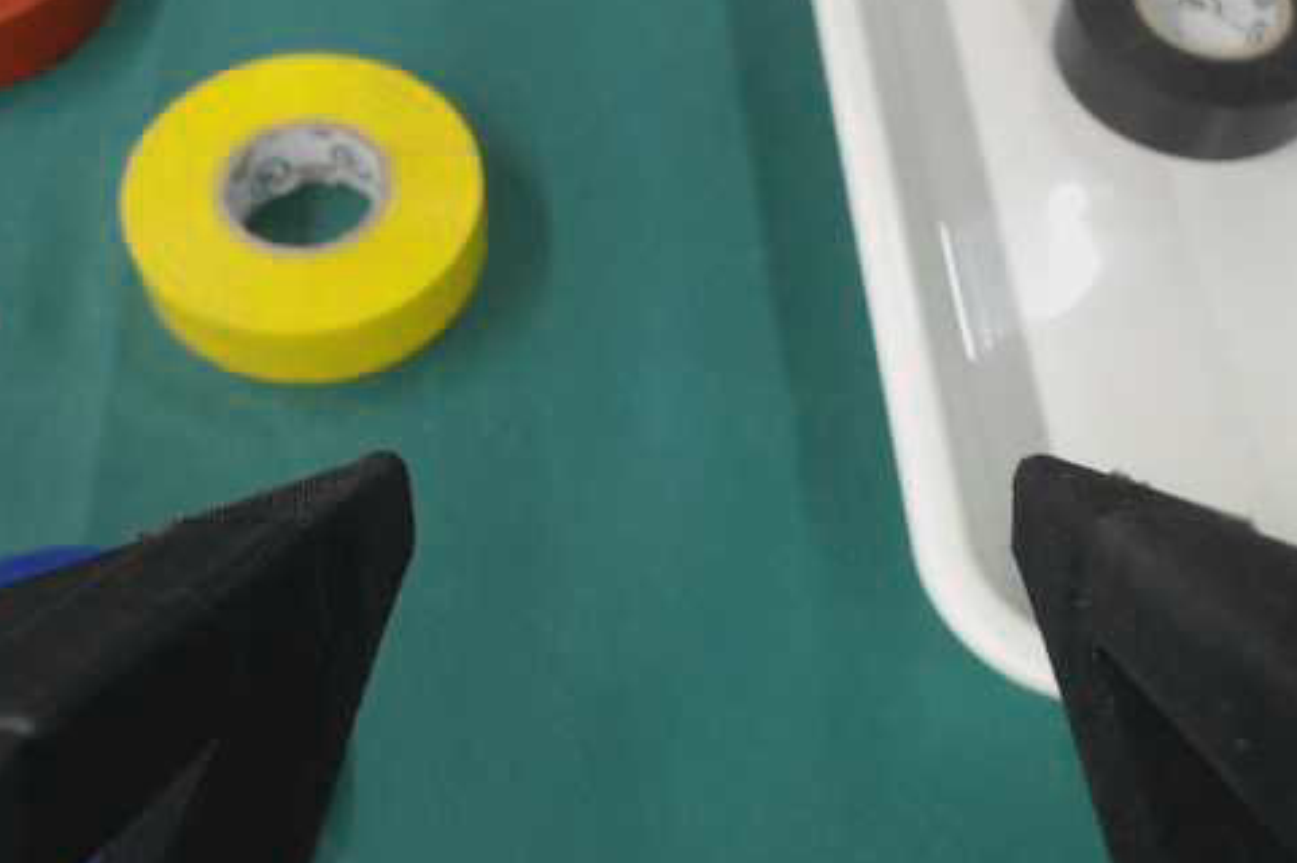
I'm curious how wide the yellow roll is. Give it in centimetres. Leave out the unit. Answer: 7.3
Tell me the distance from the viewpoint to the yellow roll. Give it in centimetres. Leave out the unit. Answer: 35.1
